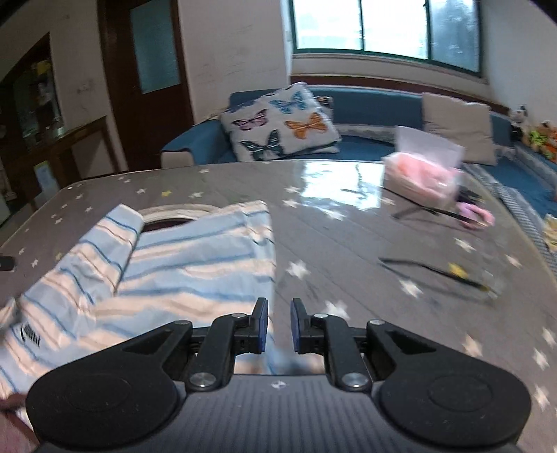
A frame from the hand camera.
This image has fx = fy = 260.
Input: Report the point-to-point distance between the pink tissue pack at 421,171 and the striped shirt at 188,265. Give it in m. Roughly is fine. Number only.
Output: 0.4
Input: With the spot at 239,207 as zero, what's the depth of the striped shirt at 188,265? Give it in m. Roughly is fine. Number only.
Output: -0.1
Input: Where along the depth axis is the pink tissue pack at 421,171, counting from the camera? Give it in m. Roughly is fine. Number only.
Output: 0.4
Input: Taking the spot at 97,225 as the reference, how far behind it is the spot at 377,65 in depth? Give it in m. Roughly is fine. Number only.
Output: 1.5
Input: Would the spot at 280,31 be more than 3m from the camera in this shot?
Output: no
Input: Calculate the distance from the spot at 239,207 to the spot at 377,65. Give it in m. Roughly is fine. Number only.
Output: 2.3
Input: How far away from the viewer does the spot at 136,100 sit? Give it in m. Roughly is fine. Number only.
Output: 2.0
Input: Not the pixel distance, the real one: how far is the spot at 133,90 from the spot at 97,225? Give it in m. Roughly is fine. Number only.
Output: 2.4
